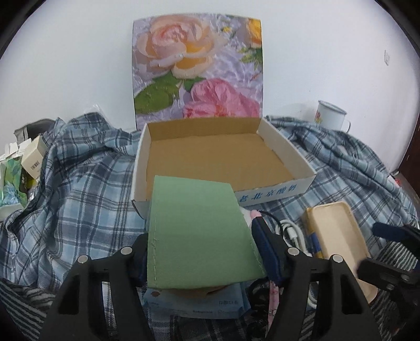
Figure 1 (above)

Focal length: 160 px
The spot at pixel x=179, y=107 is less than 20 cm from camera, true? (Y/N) N
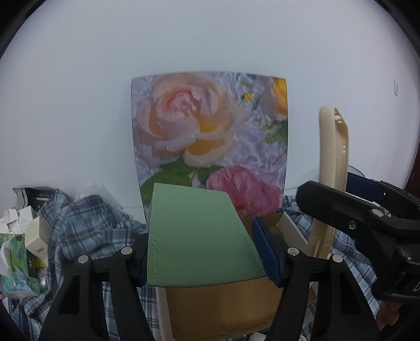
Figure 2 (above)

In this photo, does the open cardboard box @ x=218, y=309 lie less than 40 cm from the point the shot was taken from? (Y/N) Y
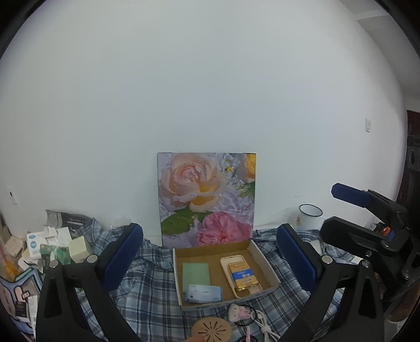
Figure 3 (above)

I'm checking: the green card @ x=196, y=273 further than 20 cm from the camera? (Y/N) Y
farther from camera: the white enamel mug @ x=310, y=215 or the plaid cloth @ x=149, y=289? white enamel mug
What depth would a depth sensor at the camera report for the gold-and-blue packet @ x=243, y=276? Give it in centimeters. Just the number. 34.2
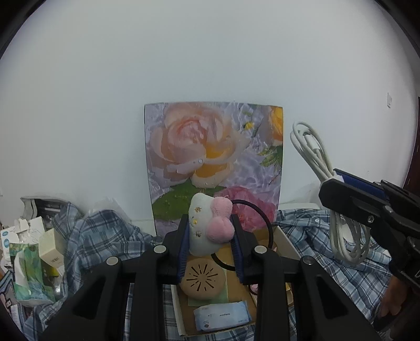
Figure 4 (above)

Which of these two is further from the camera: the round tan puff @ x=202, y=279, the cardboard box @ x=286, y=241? cardboard box
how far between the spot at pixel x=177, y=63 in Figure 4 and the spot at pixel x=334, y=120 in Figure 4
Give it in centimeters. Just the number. 48.3
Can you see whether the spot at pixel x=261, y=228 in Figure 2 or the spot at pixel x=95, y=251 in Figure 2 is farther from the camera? spot at pixel x=95, y=251 in Figure 2
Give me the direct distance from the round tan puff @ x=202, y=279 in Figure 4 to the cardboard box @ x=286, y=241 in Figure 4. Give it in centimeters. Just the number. 18.7
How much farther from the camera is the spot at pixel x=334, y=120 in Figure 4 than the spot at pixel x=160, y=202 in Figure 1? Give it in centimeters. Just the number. 27.0
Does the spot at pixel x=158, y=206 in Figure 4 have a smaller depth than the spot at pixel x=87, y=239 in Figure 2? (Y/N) N
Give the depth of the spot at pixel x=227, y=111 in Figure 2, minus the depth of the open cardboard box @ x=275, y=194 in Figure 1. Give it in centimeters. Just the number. 7.0
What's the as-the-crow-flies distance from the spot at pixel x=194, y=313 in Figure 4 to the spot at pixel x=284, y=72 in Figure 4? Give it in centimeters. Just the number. 51.0
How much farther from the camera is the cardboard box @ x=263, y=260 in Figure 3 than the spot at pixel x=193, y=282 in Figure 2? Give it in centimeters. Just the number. 31.8
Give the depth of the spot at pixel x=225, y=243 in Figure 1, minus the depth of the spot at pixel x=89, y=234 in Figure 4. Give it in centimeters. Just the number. -14.0
